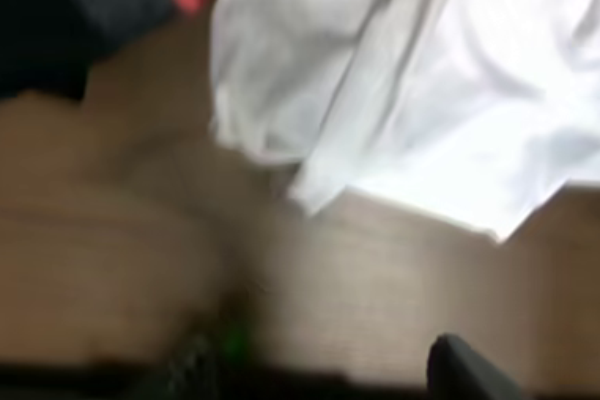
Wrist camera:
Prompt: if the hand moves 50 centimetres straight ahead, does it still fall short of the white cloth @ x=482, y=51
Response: No.

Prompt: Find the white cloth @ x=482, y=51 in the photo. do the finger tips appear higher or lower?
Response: Lower.

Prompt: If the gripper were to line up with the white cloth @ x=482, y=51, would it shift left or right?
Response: Right.

